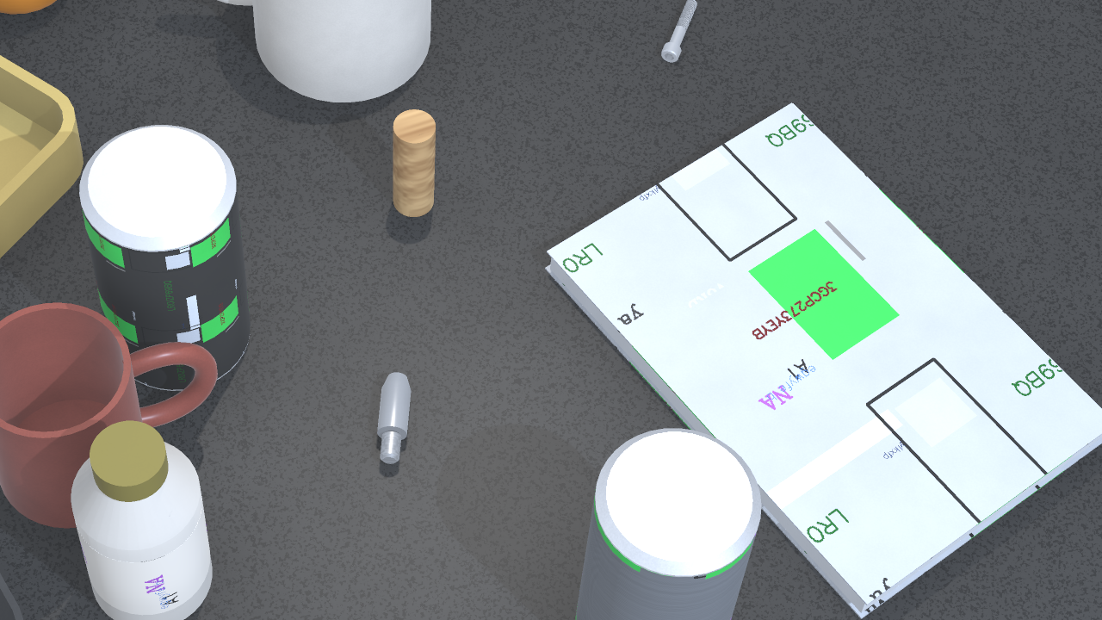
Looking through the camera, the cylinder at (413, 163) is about 106.5 cm away.
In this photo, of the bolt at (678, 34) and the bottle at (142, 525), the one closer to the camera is the bottle.
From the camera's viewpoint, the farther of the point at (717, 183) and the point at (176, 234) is the point at (717, 183).
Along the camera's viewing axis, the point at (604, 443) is 103.9 cm out.
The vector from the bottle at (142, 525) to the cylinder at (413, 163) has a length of 24.3 cm.
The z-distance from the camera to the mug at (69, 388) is 102.3 cm.
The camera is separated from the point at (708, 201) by 109.9 cm.
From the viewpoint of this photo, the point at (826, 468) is 102.2 cm away.
